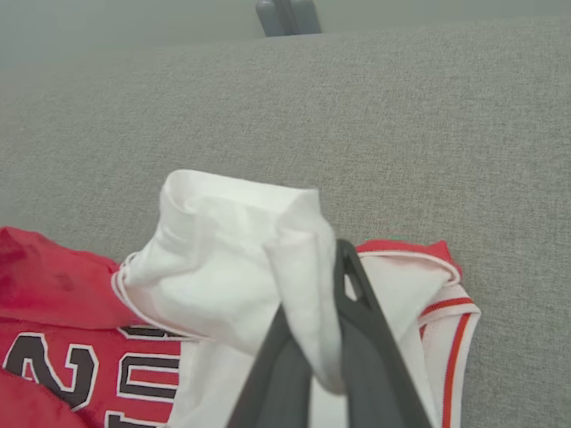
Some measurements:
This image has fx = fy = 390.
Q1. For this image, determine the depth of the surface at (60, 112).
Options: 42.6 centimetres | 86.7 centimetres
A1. 42.6 centimetres

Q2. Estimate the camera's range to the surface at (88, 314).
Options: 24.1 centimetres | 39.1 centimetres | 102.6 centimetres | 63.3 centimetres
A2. 24.1 centimetres

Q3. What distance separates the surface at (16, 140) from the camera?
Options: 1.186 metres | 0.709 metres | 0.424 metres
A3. 0.424 metres

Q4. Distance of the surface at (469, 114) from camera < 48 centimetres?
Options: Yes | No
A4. Yes

